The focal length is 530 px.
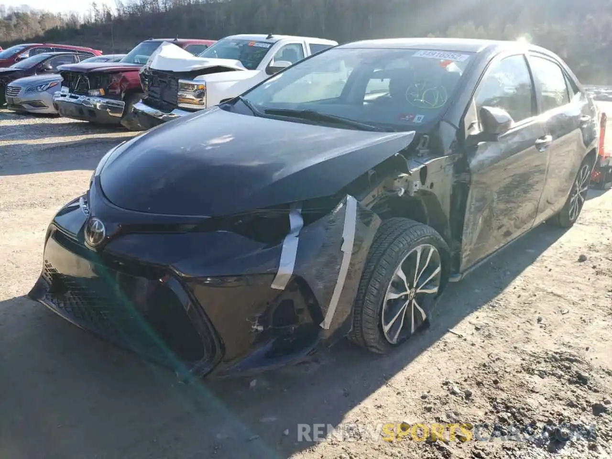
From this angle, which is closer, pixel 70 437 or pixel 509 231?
pixel 70 437

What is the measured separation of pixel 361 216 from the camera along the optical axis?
8.49 feet

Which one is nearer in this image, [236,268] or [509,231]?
[236,268]

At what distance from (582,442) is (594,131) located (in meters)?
3.51

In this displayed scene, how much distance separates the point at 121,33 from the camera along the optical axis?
63.5 metres

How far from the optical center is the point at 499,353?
314cm

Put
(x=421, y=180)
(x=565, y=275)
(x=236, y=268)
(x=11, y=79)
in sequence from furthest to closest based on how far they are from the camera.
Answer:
(x=11, y=79), (x=565, y=275), (x=421, y=180), (x=236, y=268)

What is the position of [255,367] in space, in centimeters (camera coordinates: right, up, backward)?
(-22, -61, -234)

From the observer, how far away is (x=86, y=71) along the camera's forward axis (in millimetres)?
9492

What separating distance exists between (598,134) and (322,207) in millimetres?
4152

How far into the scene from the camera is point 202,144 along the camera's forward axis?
9.41 ft

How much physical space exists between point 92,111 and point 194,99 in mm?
2854

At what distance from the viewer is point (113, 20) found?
65.6 m

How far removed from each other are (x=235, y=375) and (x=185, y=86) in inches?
253

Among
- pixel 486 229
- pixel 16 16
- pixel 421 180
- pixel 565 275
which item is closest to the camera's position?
pixel 421 180

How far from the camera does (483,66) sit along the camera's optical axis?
346 centimetres

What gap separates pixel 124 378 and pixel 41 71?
522 inches

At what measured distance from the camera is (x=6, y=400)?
99.3 inches

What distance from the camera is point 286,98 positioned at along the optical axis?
12.4 feet

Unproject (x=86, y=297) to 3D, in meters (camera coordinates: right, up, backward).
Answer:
(-1.05, -0.32, -2.54)

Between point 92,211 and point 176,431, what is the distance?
3.61 feet

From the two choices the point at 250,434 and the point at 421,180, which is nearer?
the point at 250,434

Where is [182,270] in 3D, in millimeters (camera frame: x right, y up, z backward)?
(-513, -172, -2197)
